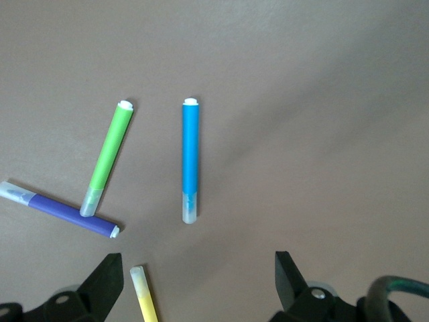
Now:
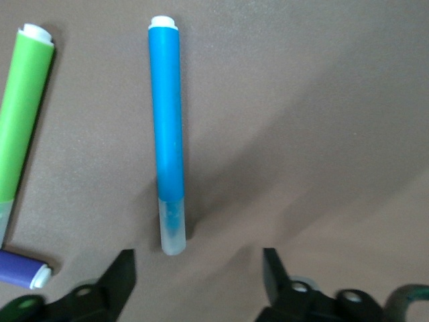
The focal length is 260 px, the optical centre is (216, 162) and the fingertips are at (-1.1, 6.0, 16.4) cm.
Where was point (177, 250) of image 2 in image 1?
[191, 221]
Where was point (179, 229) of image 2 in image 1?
[193, 209]
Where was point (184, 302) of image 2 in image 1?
[193, 253]
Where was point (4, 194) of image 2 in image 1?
[99, 185]
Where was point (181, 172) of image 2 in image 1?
[195, 179]
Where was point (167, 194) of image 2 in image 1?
[188, 190]
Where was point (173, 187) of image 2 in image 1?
[191, 186]
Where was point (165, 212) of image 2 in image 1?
[185, 199]
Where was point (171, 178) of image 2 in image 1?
[190, 182]
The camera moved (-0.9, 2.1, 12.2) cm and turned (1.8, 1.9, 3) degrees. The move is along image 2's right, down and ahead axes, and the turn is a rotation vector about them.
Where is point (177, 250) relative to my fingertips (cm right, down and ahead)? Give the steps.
Match in image 1: (191, 221)
Lens distortion: small
Without the rotation = (191, 221) rotated by (-1.8, -1.9, -3) degrees = (185, 231)
Shift in y = 231 - 250 = -19 px
Pixels from centre = 231 - 162 = 69 px
Depth = (focal length * move down - pixels from centre * move ahead) / shift = (260 * 2.1 - 69 * 12.2) / (-19) = (546 - 841.8) / (-19) = -295.8 / (-19) = 15.6 cm
Right of the camera = (x - centre x) * depth / focal length = (177 - 216) * 15.6 / 260 = -2.3 cm
Down from the camera = (y - centre y) * depth / focal length = (250 - 162) * 15.6 / 260 = 5.3 cm
Offset = (right, down, depth) - fingertips = (-2.3, 5.3, 15.6) - (-1.1, 6.0, 16.4) = (-1.2, -0.7, -0.8) cm
Would the fingertips close on that exact spot? yes
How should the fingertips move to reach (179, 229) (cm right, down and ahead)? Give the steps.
Match in image 1: (193, 209)
Lens distortion: small
Without the rotation = (193, 209) rotated by (-1.8, -1.9, -3) degrees = (187, 219)
Shift in y = 219 - 229 = -10 px
Pixels from centre = 219 - 162 = 57 px
Depth = (focal length * move down - pixels from centre * move ahead) / shift = (260 * 2.1 - 57 * 12.2) / (-10) = (546 - 695.4) / (-10) = -149.4 / (-10) = 14.9 cm
Right of the camera = (x - centre x) * depth / focal length = (179 - 216) * 14.9 / 260 = -2.1 cm
Down from the camera = (y - centre y) * depth / focal length = (229 - 162) * 14.9 / 260 = 3.8 cm
Offset = (right, down, depth) - fingertips = (-2.1, 3.8, 14.9) - (-1.1, 6.0, 16.4) = (-1.0, -2.2, -1.5) cm
Would the fingertips close on that exact spot? no
